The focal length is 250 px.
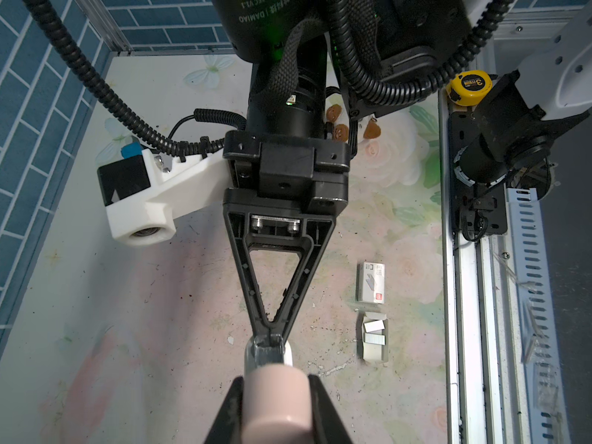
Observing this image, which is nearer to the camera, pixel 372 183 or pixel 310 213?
pixel 310 213

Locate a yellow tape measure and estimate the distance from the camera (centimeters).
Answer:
(467, 86), 45.3 centimeters

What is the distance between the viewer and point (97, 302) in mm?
393

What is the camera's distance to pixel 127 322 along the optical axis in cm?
37.9

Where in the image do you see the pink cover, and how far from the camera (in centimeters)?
(275, 411), 6.5 centimeters

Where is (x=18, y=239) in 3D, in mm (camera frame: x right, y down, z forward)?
(-524, 29, 423)

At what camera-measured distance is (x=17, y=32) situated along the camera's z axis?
422mm

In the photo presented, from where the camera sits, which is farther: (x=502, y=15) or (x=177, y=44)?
(x=177, y=44)

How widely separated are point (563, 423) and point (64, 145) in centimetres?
93.0

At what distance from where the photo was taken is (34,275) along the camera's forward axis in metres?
0.414

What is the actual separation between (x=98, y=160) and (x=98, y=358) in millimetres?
358

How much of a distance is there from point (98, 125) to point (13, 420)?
519mm

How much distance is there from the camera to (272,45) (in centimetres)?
13.8

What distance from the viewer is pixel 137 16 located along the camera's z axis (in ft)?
1.879

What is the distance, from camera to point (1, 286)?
39.7 centimetres

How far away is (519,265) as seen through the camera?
1.250 feet

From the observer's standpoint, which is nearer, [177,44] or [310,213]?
[310,213]

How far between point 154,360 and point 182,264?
14.5cm

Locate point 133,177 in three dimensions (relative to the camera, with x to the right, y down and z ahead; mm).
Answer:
(-104, -26, 151)

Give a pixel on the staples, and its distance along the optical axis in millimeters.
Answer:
[375,337], 352 millimeters
